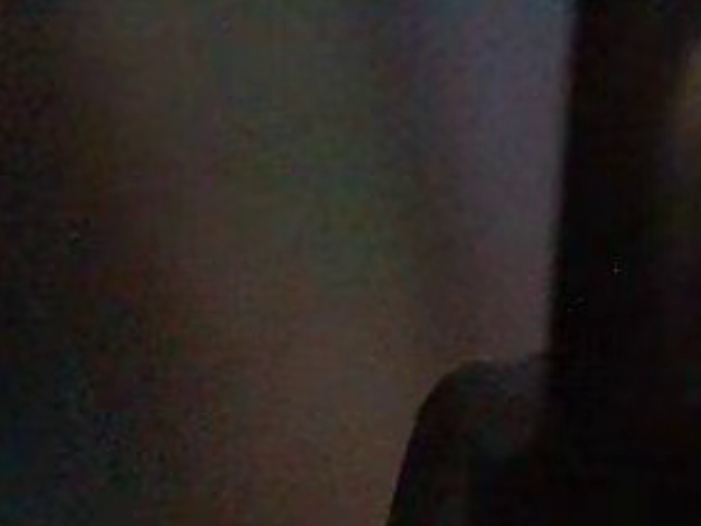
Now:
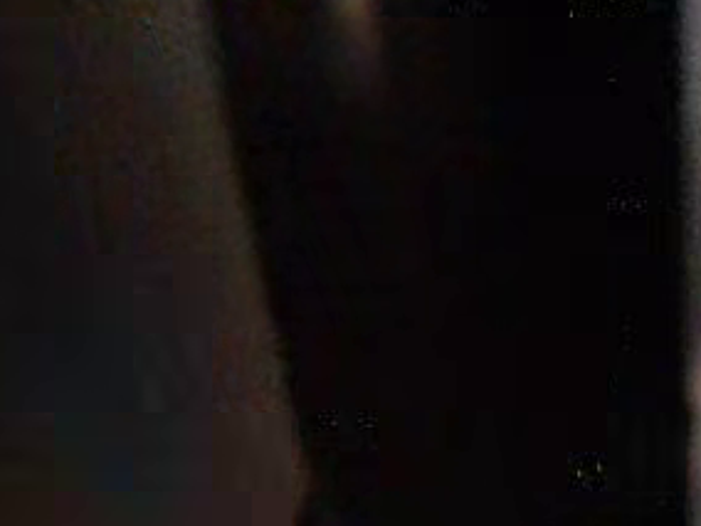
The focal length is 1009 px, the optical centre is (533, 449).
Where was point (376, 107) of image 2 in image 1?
moved
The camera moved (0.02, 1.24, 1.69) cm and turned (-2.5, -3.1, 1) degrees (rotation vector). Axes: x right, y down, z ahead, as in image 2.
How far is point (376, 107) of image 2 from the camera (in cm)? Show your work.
Same point in image 1: it moved, so can't triangulate
Depth ≈ 8.0 cm
